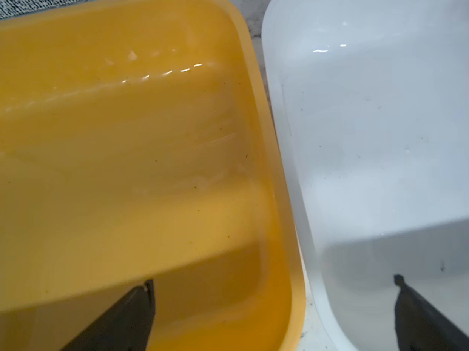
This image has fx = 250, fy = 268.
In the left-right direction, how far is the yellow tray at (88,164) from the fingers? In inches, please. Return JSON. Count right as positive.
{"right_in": -6}

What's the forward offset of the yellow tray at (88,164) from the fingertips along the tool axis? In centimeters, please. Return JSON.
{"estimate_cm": 13}

